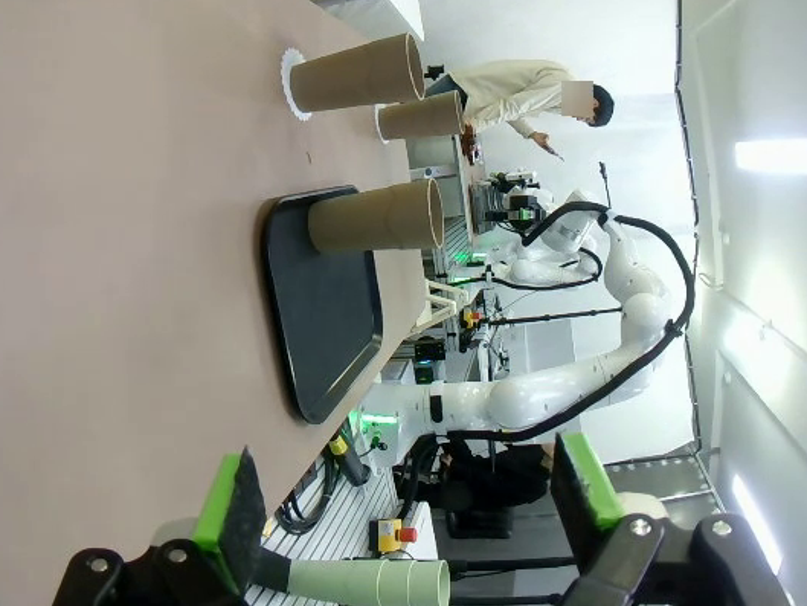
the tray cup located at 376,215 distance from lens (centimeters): 64.5
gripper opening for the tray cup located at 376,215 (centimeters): 7.1
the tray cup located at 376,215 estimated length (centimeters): 16.7
